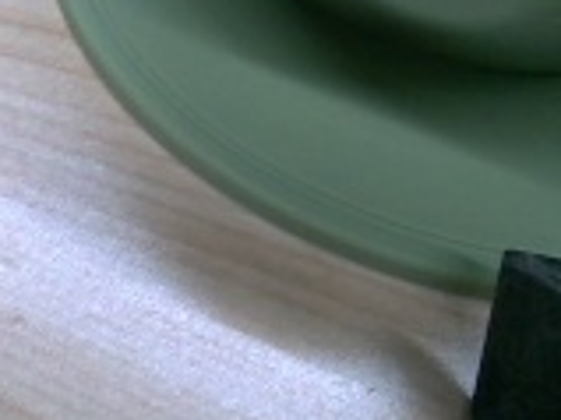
Looking through the camera, the plate at column 446, row 178 is about 12.1 centimeters away.
In this image, the depth of point column 315, row 97 is roughly 12.4 centimeters.
From where the picture was taken, point column 33, row 411 is about 9.4 centimeters away.
The z-distance from the camera to point column 146, row 404 is 9.8 centimeters.
Point column 379, row 128 appears at a camera distance of 12.3 centimeters.
The estimated distance from point column 33, row 411 to the plate at column 446, row 178 is 6.8 centimeters.
